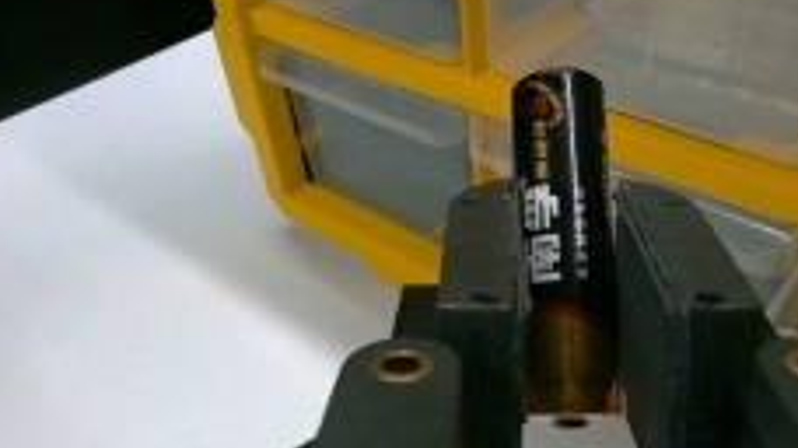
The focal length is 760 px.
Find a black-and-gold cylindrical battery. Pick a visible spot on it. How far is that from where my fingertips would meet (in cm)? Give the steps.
Where the fingertips would meet: pixel (562, 243), depth: about 11.2 cm
Black-and-gold cylindrical battery: pixel (558, 110), depth: about 9.2 cm
Ahead = object depth - fingertip depth = 9.2 - 11.2 = -2.0 cm
Right of the fingertips: about -0.2 cm
Down from the fingertips: about -1.7 cm
Total distance = sqrt(ahead^2 + right^2 + down^2) = sqrt((-2.0)^2 + (-0.2)^2 + (-1.7)^2) = 2.6 cm
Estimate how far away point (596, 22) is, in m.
0.223
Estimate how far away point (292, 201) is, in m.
0.371
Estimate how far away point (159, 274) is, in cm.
36.9
